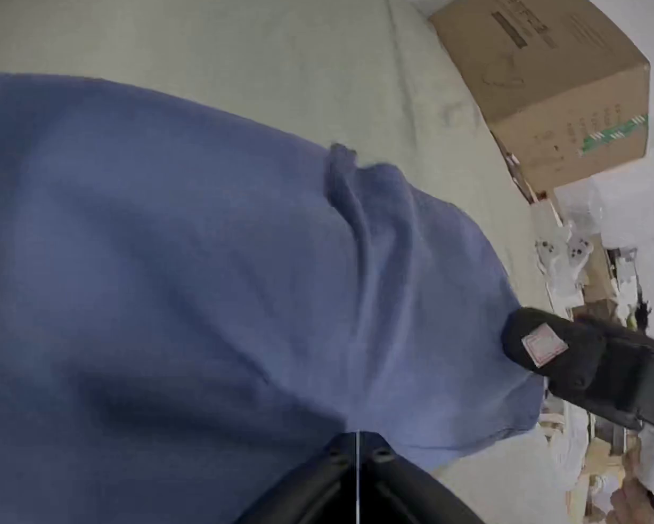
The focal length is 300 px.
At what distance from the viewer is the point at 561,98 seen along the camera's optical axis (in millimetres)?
527

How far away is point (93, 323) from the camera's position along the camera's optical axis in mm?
76

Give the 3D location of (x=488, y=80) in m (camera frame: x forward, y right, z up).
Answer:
(0.670, 0.419, 0.522)

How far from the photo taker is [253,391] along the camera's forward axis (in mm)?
92

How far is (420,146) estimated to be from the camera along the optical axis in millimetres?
277

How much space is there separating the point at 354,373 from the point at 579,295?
2.772 feet

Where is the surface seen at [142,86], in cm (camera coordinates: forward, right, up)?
(11.3, -8.7, 8.5)

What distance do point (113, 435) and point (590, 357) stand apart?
210 millimetres

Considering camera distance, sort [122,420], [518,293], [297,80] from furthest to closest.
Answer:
[518,293] > [297,80] > [122,420]

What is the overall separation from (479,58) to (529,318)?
0.900 metres

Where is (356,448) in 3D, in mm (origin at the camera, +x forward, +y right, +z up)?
(81, 8, -57)

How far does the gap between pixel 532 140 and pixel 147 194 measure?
932 millimetres

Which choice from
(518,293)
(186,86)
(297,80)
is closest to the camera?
(186,86)

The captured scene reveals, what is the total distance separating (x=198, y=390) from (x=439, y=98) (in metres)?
0.475

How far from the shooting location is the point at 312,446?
0.097m

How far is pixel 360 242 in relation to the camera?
12.7 centimetres

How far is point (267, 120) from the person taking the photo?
0.156m

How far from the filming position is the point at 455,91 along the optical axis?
20.38 inches

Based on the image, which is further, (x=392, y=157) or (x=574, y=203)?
(x=574, y=203)

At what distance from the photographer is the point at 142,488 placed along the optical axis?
0.223ft

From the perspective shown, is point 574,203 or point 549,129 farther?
point 574,203

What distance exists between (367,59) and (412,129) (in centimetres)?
9.2

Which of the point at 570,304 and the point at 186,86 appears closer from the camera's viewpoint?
the point at 186,86
